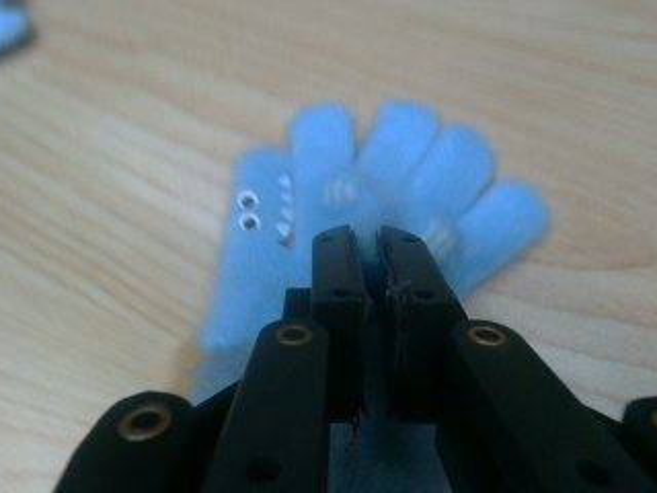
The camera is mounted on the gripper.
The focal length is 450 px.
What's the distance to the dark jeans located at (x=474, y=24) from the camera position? I don't see the dark jeans anywhere in the frame.
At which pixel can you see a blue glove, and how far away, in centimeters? (x=368, y=206), 11.5 cm
